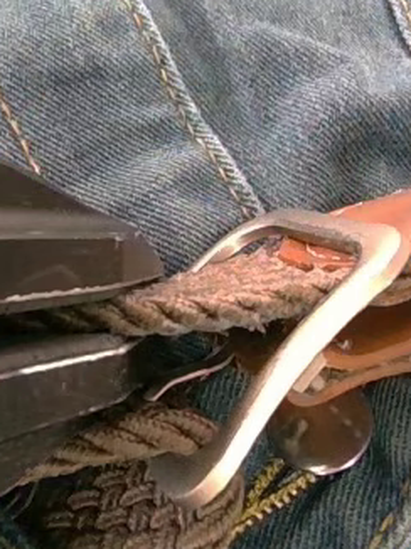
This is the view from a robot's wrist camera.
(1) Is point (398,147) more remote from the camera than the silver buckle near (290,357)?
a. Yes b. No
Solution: a
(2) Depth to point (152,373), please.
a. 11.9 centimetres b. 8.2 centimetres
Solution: b
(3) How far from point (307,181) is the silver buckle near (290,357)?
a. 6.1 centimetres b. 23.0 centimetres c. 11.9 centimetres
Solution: a
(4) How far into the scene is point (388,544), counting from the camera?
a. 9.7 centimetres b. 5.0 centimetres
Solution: a
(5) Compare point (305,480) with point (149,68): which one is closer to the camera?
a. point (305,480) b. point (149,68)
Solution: a
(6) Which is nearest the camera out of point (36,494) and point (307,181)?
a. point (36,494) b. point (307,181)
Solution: a
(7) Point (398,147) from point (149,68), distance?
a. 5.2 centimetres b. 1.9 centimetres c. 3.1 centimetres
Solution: a
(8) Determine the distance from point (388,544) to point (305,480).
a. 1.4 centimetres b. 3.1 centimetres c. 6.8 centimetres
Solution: a
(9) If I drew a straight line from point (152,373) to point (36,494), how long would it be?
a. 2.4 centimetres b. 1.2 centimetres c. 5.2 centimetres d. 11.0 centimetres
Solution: a
